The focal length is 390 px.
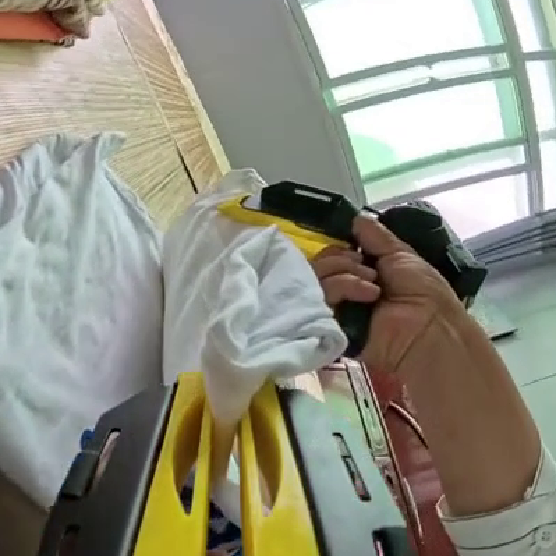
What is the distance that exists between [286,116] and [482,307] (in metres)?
2.257

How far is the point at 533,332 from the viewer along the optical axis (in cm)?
295.0

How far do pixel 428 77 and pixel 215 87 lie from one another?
5.632ft

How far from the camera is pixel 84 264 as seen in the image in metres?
0.338

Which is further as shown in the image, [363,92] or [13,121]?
[363,92]

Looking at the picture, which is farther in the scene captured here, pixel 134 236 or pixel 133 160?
pixel 133 160

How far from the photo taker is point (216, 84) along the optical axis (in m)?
2.902

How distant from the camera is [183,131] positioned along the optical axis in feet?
4.118

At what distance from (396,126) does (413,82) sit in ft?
1.313

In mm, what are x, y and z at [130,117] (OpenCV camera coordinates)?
(-280, -335, 745)

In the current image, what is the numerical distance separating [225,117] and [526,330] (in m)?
2.920

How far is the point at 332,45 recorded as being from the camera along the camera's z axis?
2969 mm

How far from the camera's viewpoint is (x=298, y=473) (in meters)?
0.083

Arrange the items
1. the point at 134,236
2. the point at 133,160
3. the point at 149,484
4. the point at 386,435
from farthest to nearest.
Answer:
the point at 386,435 → the point at 133,160 → the point at 134,236 → the point at 149,484

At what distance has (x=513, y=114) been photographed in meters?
3.224

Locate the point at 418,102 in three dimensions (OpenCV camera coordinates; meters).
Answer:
(1.191, -1.518, 3.186)

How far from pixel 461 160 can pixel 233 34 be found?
2169mm

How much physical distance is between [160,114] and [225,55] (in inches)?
85.97

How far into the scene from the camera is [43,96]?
1.356 ft

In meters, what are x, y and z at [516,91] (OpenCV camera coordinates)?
(2.120, -1.770, 3.109)

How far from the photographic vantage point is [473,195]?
3.563 meters

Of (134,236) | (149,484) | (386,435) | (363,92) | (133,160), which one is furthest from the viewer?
(363,92)
